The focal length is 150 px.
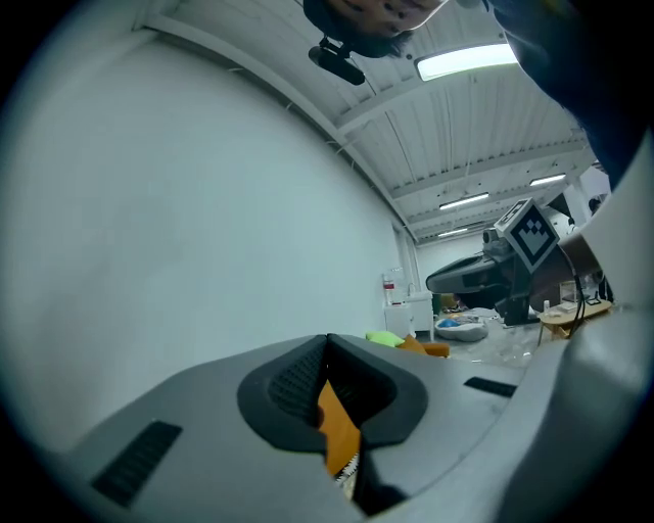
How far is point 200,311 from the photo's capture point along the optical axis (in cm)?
47.7

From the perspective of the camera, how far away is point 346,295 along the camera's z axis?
1.30 metres

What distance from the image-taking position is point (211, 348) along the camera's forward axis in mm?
469

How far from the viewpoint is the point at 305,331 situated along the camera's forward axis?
878 mm

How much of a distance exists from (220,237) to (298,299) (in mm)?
538

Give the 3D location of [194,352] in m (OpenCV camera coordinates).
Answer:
(-0.492, 0.351, 0.416)

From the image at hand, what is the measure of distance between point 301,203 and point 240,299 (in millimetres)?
749

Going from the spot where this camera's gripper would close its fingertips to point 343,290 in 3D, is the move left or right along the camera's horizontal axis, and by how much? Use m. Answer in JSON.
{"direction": "right", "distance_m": 0.132}

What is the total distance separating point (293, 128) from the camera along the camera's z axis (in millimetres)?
1123

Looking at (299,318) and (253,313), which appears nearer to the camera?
(253,313)

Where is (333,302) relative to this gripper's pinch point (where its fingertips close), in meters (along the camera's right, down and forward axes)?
(0.041, 0.282, 1.040)

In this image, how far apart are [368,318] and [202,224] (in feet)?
5.20

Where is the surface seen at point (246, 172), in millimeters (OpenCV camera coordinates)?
(-443, -480, 733)

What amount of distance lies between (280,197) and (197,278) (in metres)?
0.65

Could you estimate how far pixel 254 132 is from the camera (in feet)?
2.62

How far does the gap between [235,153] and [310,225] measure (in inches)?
25.68

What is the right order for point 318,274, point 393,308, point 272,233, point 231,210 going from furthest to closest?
1. point 393,308
2. point 318,274
3. point 272,233
4. point 231,210

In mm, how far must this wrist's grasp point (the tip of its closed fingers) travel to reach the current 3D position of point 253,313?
676

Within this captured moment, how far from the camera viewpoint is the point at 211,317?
503mm

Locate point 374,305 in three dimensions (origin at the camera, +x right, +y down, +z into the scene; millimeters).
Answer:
(545, 544, 1699)

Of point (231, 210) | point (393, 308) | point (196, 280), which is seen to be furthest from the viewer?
point (393, 308)

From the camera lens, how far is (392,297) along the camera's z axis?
2088mm

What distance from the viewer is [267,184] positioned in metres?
0.84

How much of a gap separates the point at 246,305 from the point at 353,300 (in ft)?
3.13

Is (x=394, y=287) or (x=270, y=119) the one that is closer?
(x=270, y=119)

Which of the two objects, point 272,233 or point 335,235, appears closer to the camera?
point 272,233

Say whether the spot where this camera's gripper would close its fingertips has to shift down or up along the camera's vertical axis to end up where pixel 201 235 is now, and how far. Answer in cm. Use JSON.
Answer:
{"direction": "up", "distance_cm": 15.0}
